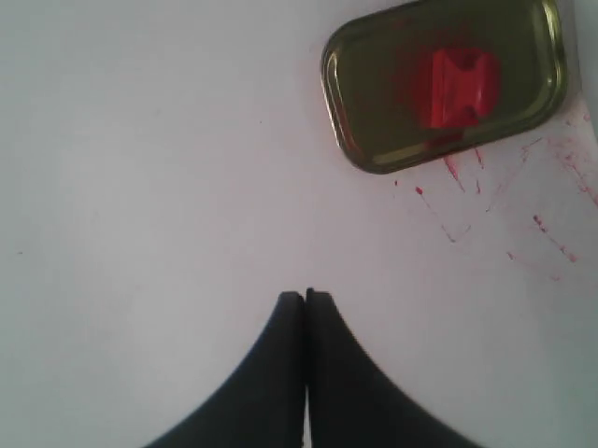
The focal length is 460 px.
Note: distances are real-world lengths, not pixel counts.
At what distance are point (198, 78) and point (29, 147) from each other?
100 mm

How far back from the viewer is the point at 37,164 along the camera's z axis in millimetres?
258

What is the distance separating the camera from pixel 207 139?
0.26 m

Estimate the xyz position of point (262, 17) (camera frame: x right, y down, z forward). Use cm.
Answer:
(-2.0, -10.3, 25.6)

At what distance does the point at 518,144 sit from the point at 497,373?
0.14 m

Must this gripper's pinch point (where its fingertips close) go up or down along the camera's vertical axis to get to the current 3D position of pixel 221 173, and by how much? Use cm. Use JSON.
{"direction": "up", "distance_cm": 4.9}

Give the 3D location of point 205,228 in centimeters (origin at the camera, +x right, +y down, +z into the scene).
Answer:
(-5.4, 1.5, 26.9)

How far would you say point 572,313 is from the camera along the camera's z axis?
0.29 metres

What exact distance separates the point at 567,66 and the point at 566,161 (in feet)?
0.18

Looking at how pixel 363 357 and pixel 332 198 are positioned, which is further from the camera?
pixel 332 198

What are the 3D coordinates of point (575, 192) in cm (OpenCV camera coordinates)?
(16.8, -0.6, 28.2)

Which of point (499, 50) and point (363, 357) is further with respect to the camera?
point (499, 50)

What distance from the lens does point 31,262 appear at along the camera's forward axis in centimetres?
26.5

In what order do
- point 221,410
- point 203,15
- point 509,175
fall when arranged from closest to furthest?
1. point 221,410
2. point 203,15
3. point 509,175

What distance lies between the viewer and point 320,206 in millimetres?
272

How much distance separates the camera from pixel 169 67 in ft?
0.84

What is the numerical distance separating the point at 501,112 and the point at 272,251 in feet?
0.51

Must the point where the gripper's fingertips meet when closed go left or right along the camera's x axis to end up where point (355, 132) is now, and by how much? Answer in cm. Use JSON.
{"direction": "right", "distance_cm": 3.1}

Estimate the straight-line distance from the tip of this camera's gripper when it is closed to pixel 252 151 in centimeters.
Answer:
16.0

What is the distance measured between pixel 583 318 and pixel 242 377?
291 mm

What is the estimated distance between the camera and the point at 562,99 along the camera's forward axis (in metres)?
0.27

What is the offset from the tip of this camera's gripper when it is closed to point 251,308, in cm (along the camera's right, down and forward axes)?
(-3.0, 3.2, 15.7)

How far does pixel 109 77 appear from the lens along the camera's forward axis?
0.25m

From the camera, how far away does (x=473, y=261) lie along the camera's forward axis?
284mm

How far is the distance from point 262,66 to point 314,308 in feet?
0.61

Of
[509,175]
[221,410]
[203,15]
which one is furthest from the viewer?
[509,175]

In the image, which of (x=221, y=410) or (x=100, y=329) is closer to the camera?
(x=221, y=410)
